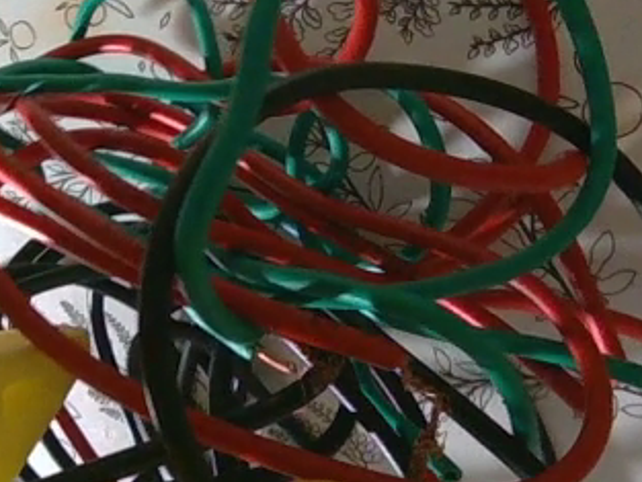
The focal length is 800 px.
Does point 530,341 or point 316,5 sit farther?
point 316,5

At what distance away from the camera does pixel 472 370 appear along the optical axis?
0.486 ft

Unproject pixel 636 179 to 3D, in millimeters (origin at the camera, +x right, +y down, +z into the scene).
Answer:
(45, -9, 123)

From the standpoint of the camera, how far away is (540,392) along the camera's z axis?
14.6 centimetres

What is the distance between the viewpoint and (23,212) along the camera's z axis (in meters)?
0.103

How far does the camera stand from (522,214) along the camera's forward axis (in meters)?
0.130

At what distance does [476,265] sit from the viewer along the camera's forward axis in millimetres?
106

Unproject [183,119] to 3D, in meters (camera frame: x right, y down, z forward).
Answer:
(-0.023, -0.021, 0.134)

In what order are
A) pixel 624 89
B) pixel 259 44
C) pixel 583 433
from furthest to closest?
1. pixel 624 89
2. pixel 583 433
3. pixel 259 44

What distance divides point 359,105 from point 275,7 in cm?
6.7

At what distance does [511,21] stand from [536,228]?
0.113 ft

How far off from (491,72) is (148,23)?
62 millimetres

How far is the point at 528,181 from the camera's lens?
0.108 metres

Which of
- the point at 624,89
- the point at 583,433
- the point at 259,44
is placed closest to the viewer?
the point at 259,44

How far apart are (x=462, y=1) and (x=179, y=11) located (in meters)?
0.050

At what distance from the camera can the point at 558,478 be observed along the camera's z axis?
3.79 inches

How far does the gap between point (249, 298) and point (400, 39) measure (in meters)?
0.065

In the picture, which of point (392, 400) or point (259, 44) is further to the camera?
point (392, 400)

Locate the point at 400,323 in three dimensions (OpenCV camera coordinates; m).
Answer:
(0.010, 0.010, 0.102)

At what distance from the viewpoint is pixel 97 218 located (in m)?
0.099

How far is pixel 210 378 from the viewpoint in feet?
0.467

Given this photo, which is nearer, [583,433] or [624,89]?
[583,433]
